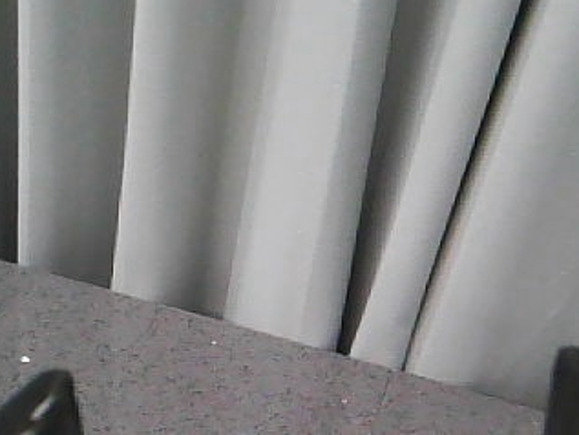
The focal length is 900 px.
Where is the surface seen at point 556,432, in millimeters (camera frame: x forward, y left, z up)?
(110, -32, -26)

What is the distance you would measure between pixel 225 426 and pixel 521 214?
0.242 meters

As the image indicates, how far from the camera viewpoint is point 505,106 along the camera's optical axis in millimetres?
574

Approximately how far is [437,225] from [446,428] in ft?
0.459

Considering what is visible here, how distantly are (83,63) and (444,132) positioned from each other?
27.3cm

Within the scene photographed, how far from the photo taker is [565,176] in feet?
1.949

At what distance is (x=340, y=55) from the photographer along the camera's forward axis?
1.879 feet

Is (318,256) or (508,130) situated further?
(318,256)

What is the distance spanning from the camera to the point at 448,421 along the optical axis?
2.076 ft

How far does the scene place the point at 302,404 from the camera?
628mm

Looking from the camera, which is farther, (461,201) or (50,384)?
(461,201)

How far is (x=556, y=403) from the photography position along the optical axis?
0.361ft

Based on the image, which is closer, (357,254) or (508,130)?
(508,130)

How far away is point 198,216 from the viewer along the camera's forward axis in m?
0.696

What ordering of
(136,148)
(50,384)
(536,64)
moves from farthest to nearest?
(136,148) → (536,64) → (50,384)

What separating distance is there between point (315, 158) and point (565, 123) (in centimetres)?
16.6

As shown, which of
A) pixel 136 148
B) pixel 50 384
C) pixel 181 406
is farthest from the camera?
pixel 136 148

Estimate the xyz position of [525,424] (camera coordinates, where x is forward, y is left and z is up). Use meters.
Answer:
(0.642, -0.167, -0.146)

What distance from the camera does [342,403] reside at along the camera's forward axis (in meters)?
0.635

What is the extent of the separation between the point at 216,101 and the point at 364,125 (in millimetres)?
116

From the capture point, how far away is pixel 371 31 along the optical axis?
568mm

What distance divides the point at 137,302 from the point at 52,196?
0.355ft

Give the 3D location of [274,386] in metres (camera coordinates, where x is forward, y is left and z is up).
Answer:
(0.641, 0.010, -0.119)
